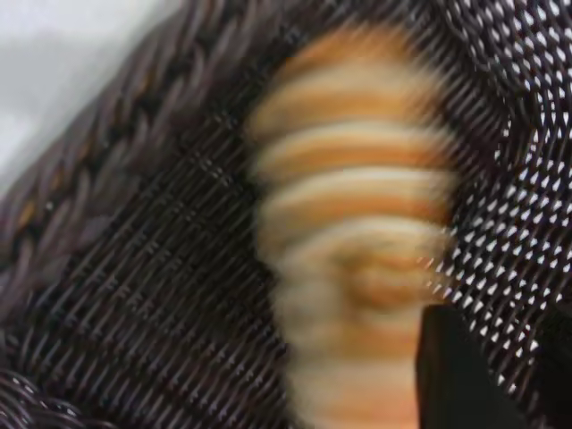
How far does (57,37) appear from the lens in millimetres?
224

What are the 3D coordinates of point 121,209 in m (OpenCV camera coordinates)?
(-0.075, -0.005, 0.244)

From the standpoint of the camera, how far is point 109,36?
231 mm

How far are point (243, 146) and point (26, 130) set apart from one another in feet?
0.301

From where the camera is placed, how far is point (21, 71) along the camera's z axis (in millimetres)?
222

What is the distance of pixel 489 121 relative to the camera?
12.47 inches

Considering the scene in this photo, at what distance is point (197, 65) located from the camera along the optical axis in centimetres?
24.4

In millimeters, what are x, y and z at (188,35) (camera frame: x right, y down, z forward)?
(-46, -82, 242)

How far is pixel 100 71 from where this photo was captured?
232 millimetres

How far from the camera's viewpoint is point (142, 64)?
0.778ft

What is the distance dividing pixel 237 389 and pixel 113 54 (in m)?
0.185

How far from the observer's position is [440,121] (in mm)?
305

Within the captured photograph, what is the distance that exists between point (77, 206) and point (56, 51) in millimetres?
64

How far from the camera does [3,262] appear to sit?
227 mm

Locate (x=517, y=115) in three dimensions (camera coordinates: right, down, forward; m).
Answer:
(0.131, -0.062, 0.322)
